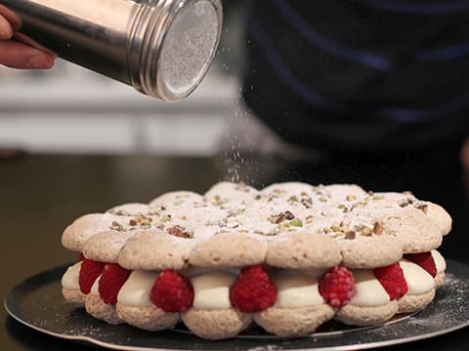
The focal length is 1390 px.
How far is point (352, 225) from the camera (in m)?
0.733
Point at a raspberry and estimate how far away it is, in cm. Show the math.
Location: (253, 290)
Endpoints: (243, 311), (263, 266)
Apparent size = sqrt((263 - 243)^2 + (311 - 266)^2) = 49 px
True size ≈ 2.4 cm
Depth = focal length * true size / apparent size = 1390 * 2.4 / 49 = 68.1 cm
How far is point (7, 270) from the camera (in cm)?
86.5
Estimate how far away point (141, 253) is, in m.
0.695
